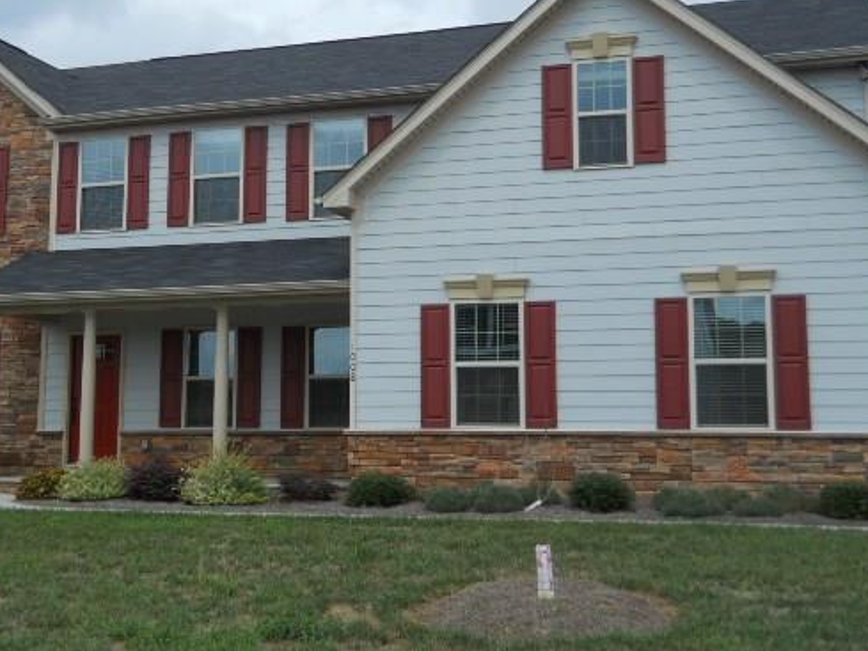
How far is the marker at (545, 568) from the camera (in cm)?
810.0
